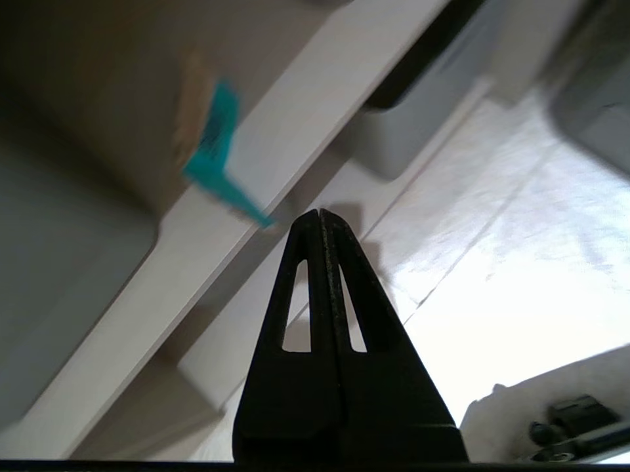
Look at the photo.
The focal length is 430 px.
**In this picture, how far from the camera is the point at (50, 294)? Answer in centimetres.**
Roughly 28.3 cm

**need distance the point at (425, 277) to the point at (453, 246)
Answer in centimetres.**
Roughly 7.2 cm

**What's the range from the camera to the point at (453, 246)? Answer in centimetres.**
Roughly 74.8 cm

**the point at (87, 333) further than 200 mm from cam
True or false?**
True

